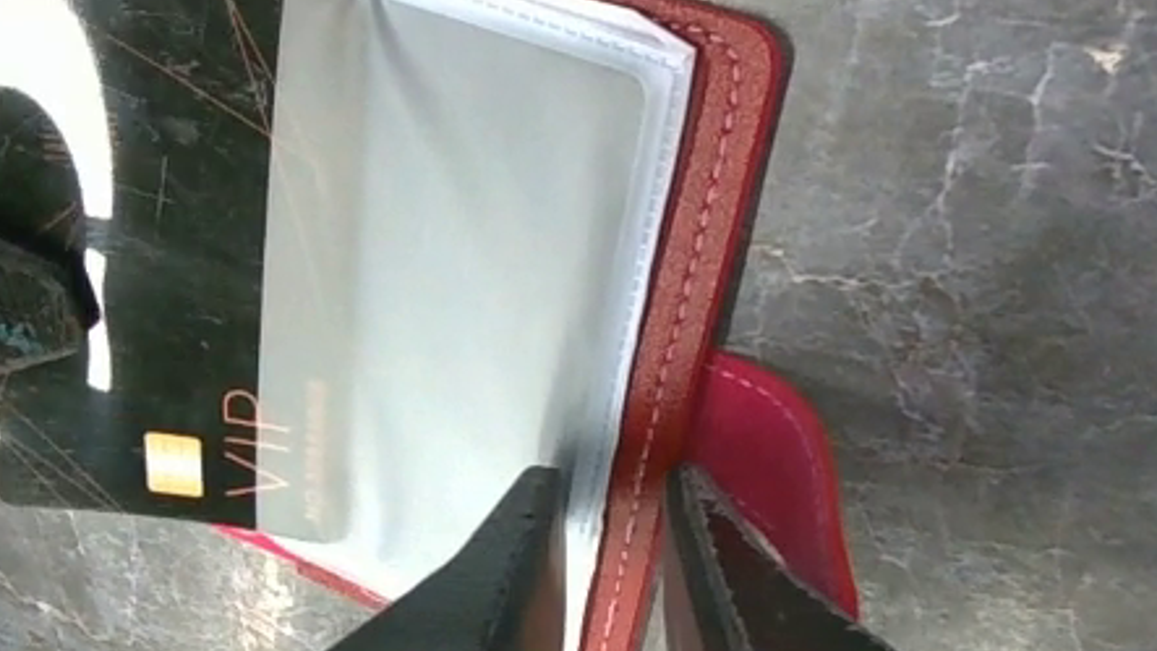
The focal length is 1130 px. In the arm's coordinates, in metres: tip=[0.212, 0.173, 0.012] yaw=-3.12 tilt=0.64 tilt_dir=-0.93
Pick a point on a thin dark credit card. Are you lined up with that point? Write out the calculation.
Thin dark credit card: pixel (103, 53)
Going straight down, the gripper lands at: (623, 480)
Error right in the picture: about -0.066 m
Error up in the picture: about 0.055 m
Picture right, in the arm's axes = (cos(yaw), sin(yaw)) = (cos(-3.12), sin(-3.12)) = (-1.000, -0.022)
Picture up, in the arm's axes = (-sin(yaw), cos(yaw)) = (0.022, -1.000)
Move = error right * picture right + error up * picture up = -0.066 * (-1.000, -0.022) + 0.055 * (0.022, -1.000) = (0.067, -0.054) m
New position = tip + move = (0.212, 0.173) + (0.067, -0.054) = (0.279, 0.119) m
Length of the move = sqrt(0.067^2 + (-0.054)^2) = 0.086 m
Lined up (within 0.02 m)? 0.086 >= 0.02, so no
